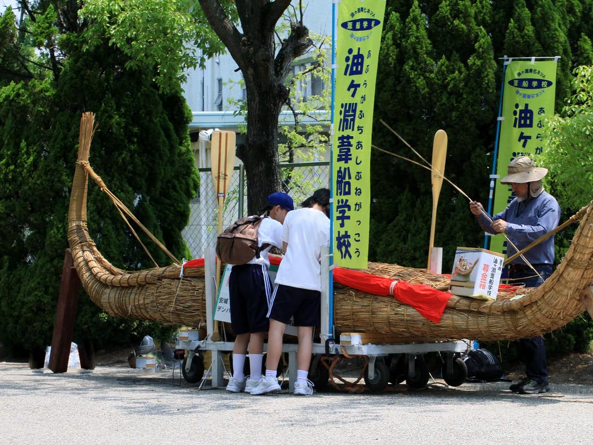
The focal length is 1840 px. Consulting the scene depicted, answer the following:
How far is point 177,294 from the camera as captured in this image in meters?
16.0

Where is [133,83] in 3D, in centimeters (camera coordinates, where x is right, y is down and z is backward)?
(-187, -160, -2119)

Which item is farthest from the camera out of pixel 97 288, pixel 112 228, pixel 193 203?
pixel 193 203

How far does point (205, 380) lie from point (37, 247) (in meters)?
5.52

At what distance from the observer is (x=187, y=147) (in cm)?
2222

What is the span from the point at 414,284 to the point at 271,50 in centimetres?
508

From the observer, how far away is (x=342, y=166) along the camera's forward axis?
1402cm

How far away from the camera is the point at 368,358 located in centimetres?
1436

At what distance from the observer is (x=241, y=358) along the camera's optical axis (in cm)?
1477

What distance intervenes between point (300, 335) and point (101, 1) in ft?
23.2

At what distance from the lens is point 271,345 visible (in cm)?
1405

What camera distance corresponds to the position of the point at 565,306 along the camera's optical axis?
40.0 ft

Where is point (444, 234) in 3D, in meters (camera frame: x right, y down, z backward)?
(1.42, 0.11, -17.59)

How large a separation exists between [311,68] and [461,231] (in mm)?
10734

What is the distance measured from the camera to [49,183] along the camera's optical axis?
20.7m

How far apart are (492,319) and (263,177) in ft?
19.7

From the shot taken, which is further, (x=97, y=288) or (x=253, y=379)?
(x=97, y=288)

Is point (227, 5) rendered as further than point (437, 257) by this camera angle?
Yes

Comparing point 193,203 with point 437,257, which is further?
point 193,203

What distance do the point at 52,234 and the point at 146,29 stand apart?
2558 millimetres

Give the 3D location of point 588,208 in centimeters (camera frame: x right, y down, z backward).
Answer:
(187, -9, -1180)

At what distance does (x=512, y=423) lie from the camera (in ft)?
34.5

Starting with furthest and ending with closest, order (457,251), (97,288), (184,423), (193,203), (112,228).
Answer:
(193,203) > (112,228) > (97,288) > (457,251) > (184,423)
